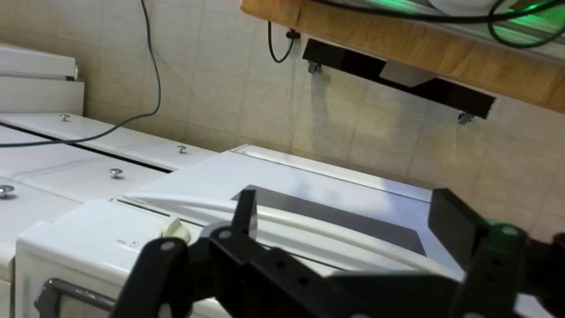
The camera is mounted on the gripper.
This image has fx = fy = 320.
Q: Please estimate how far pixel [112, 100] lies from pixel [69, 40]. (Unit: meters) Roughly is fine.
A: 0.3 meters.
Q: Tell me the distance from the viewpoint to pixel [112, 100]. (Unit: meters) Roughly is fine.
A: 1.4 meters.
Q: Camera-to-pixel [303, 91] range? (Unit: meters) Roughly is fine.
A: 1.2 meters.
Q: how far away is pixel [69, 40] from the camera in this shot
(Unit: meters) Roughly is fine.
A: 1.4 meters.
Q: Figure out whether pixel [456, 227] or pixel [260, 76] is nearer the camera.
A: Pixel [456, 227].
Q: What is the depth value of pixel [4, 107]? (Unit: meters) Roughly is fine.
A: 1.2 meters.
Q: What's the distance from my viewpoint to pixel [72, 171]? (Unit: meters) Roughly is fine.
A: 0.9 meters.
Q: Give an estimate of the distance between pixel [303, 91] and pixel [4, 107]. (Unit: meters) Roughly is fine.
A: 1.1 meters.
